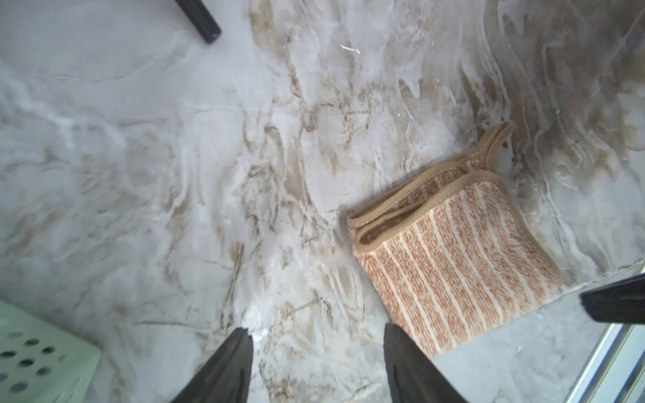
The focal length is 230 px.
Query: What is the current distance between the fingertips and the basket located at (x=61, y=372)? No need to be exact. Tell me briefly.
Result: 23 cm from the fingertips.
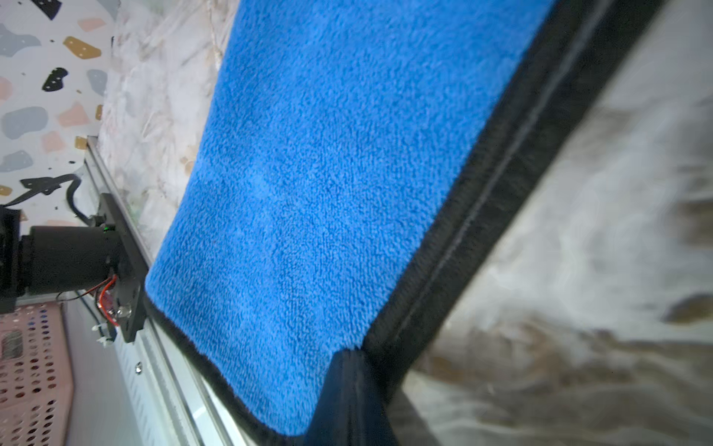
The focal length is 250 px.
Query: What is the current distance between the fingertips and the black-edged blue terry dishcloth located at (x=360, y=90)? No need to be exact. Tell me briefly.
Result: 10 cm from the fingertips.
